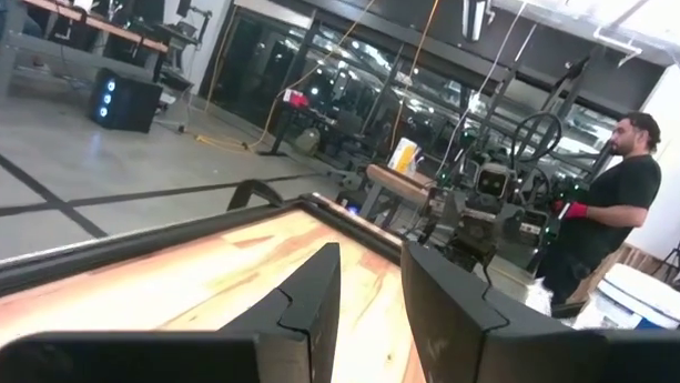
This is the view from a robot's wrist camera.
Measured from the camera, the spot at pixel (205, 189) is 2.97 m away.
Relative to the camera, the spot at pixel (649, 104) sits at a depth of 4.00 m.
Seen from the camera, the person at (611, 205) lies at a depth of 1.91 m.
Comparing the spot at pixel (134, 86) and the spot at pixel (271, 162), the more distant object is the spot at pixel (271, 162).
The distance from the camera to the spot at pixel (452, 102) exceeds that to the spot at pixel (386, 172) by 2.59 m.
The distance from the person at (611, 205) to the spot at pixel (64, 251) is 2.34 m.
